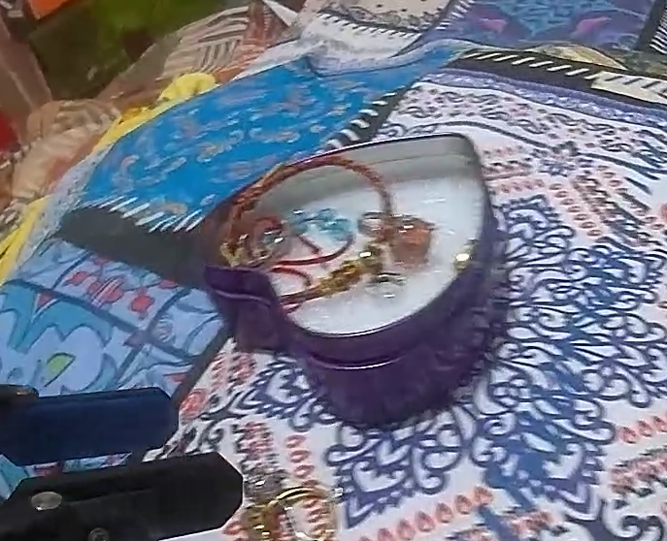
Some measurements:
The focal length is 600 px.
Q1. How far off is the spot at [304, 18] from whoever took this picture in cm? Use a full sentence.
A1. The distance between the lens and the spot at [304, 18] is 68 cm.

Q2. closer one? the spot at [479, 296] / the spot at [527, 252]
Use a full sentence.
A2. Weighing the spot at [479, 296] against the spot at [527, 252] for camera distance, the nearer is the spot at [479, 296].

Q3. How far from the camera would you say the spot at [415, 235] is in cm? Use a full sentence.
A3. Along the camera's viewing axis, the spot at [415, 235] is 18 cm out.

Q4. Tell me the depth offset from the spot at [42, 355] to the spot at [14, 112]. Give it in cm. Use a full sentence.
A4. From the camera, the spot at [14, 112] is more distant than the spot at [42, 355] by 149 cm.

